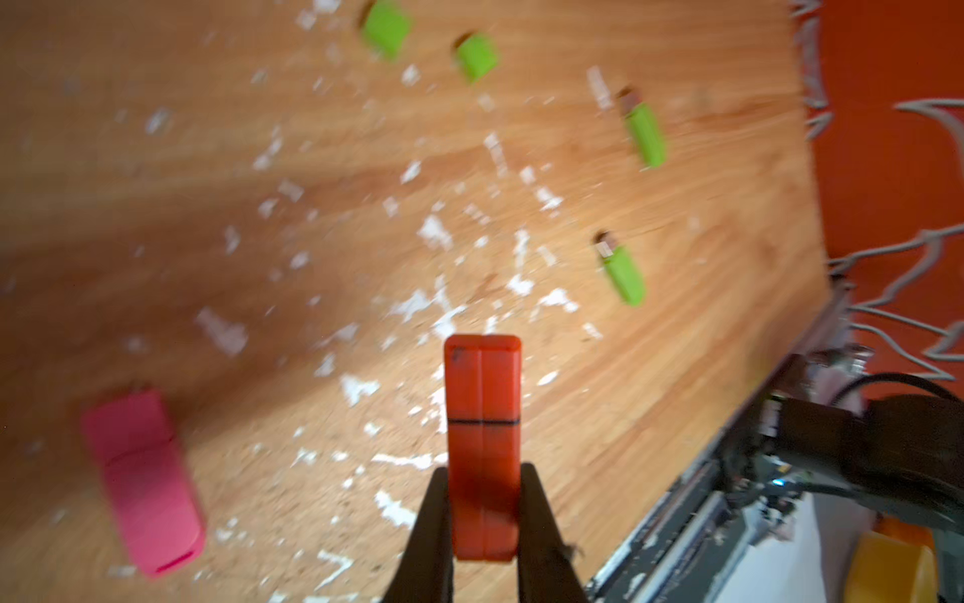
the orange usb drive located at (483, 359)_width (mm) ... 17
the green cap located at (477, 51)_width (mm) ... 20
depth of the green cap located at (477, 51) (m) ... 0.180
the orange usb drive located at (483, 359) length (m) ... 0.053
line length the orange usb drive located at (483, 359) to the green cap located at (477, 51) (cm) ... 17.0
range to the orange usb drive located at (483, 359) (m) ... 0.076
